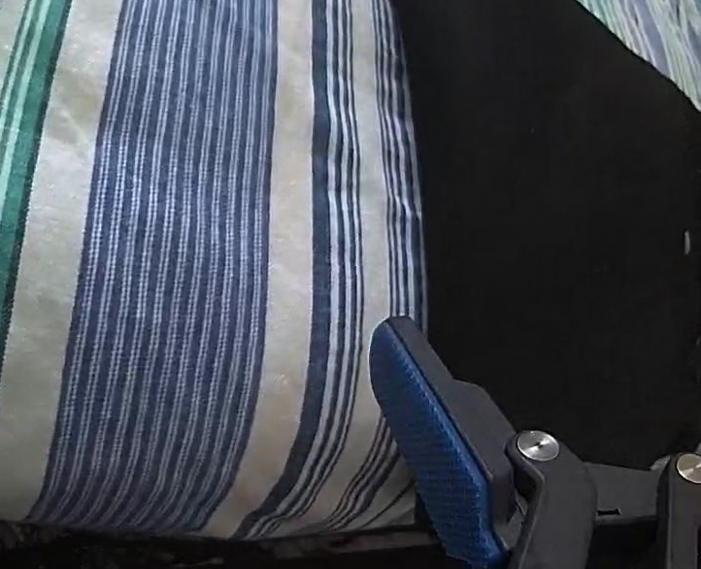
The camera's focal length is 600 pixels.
point (298, 508) depth (from camera): 18.5 centimetres
point (326, 83) depth (from camera): 19.6 centimetres
point (288, 58) depth (from camera): 18.6 centimetres
point (206, 474) depth (from camera): 15.7 centimetres
point (371, 223) depth (from camera): 19.6 centimetres
point (307, 424) depth (from camera): 17.1 centimetres
sensor-to-point (336, 176) distance: 19.1 centimetres
